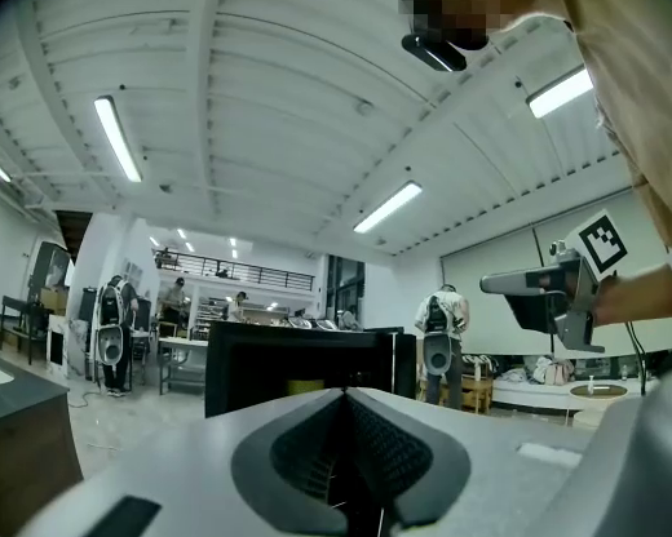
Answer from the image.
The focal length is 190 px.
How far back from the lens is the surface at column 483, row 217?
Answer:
251.4cm
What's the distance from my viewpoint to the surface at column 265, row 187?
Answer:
247.2cm
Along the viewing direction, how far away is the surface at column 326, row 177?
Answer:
226.0cm
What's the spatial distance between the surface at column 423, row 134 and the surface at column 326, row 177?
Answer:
116.9cm
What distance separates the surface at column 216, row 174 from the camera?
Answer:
220.4cm
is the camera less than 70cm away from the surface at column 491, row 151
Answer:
no
